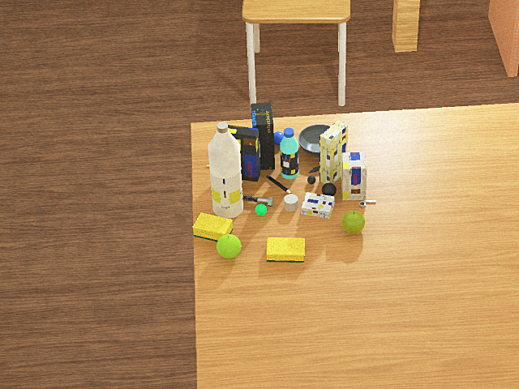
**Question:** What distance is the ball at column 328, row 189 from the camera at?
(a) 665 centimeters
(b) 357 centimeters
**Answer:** b

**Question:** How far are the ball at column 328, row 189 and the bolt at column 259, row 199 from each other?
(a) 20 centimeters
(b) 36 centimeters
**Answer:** a

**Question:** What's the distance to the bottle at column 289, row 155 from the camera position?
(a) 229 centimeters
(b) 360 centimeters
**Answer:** b

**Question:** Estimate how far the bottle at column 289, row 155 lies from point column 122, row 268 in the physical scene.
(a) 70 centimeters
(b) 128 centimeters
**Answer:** b

